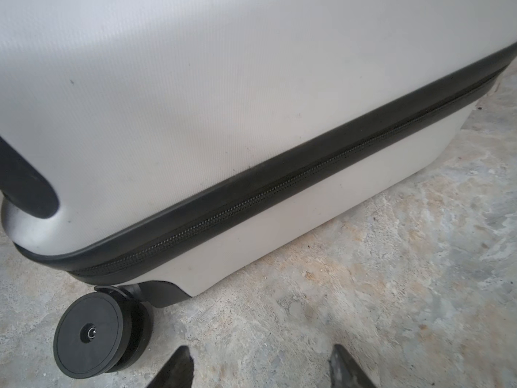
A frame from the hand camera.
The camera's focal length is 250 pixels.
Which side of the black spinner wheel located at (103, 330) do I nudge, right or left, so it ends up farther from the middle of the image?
Right

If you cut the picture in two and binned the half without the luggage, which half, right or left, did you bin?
Right

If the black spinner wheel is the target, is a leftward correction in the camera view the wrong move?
No

